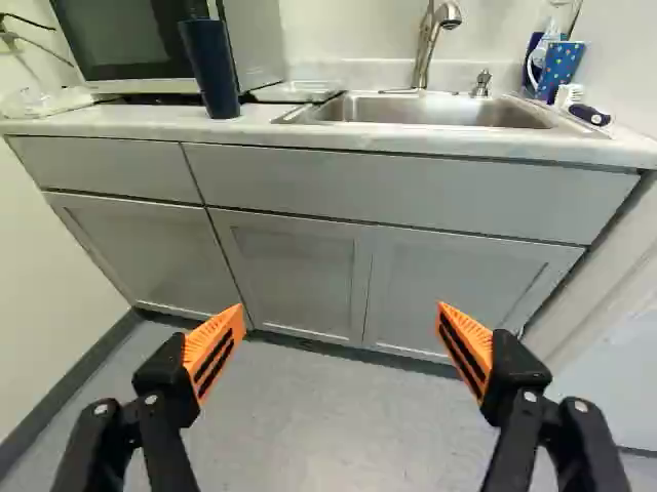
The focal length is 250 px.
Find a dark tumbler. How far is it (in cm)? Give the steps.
Pixel: (210, 67)
Endpoints: (194, 73), (232, 62)
Size in pixels = √((232 − 194)² + (73 − 62)²) = 40 px
True size ≈ 7.9 cm
Depth = focal length × true size / size in pixels = 250 × 7.9 / 40 = 49.4 cm
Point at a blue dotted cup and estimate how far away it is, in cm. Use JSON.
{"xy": [561, 71], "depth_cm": 64.8}
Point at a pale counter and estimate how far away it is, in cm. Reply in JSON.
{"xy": [145, 122], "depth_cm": 54.4}
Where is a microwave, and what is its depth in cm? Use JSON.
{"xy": [128, 36], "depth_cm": 59.5}
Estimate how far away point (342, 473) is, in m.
0.709
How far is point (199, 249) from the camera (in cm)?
77.0
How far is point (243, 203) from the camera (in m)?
0.612
